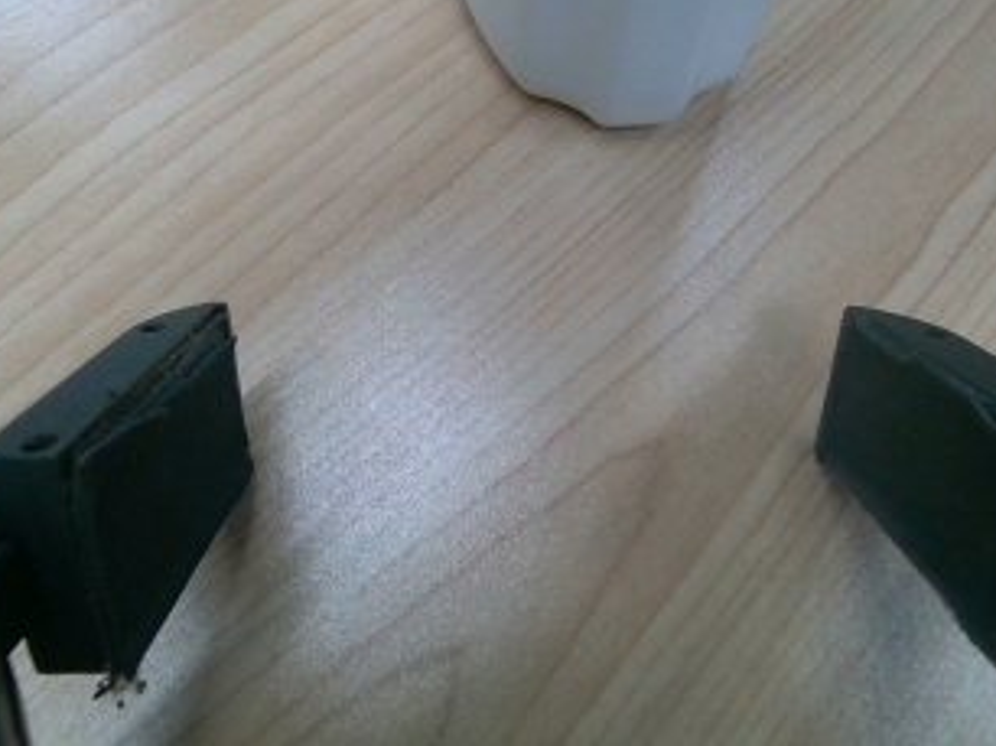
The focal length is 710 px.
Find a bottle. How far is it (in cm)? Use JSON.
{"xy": [616, 37], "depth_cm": 10.9}
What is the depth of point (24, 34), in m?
0.134
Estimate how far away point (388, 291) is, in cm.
11.3
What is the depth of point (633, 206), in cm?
12.1
